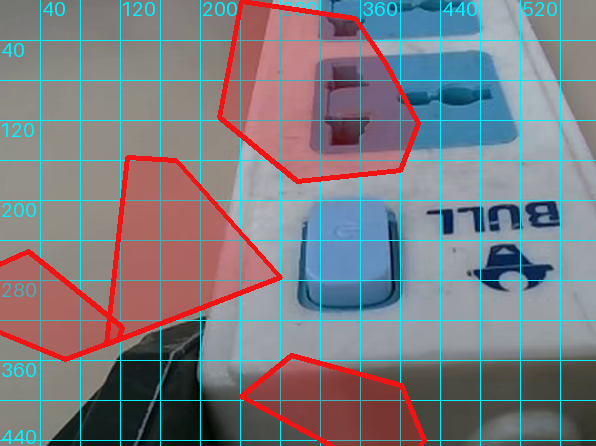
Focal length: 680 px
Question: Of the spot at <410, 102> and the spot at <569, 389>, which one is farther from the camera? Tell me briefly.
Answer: The spot at <410, 102> lies farther out.

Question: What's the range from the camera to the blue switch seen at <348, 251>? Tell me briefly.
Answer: Approximately 8 centimeters.

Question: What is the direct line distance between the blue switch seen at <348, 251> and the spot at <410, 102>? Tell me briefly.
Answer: I get 5 centimeters.

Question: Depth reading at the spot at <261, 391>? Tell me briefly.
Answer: Somewhere near 8 centimeters.

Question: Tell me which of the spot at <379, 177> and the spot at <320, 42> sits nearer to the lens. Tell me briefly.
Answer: Closer: the spot at <379, 177>

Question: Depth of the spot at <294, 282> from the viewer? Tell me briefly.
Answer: Estimated at 8 centimeters.

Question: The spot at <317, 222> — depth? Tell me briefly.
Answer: The depth is 9 centimeters.

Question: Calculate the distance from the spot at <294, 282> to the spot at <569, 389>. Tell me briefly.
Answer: My estimate is 3 centimeters.

